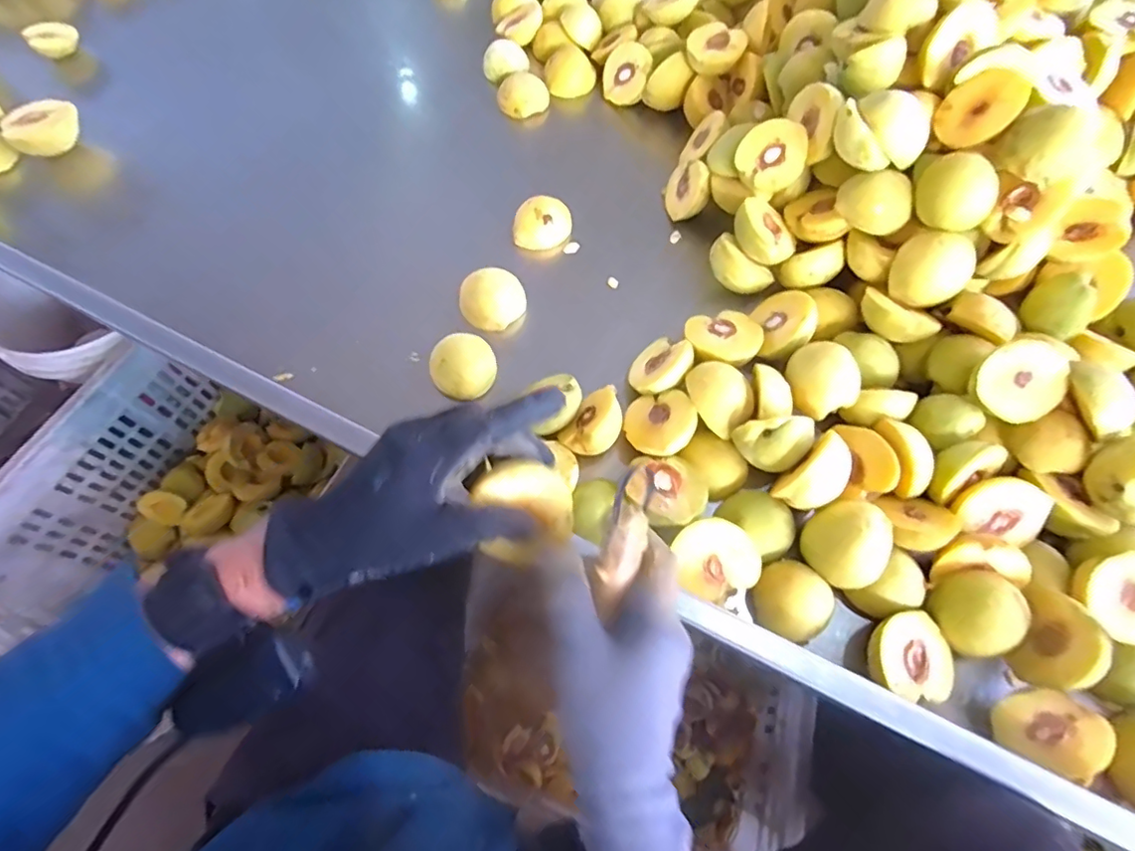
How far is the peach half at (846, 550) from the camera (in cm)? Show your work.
Opposite edges: (799, 544), (893, 544)
True size ≈ 7.1 cm
Size in the image = 893 − 799 = 94 px
Focal length ≈ 570 px
Depth = focal length × true size ÷ size in the image = 570 × 7.1 ÷ 94 = 43.1 cm
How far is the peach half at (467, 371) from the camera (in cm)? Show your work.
Opposite edges: (428, 366), (497, 366)
True size ≈ 6.4 cm
Size in the image = 497 − 428 = 69 px
Depth = focal length × true size ÷ size in the image = 570 × 6.4 ÷ 69 = 52.9 cm
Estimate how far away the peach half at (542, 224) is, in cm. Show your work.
Opposite edges: (512, 224), (572, 224)
True size ≈ 6.5 cm
Size in the image = 572 − 512 = 60 px
Depth = focal length × true size ÷ size in the image = 570 × 6.5 ÷ 60 = 61.8 cm
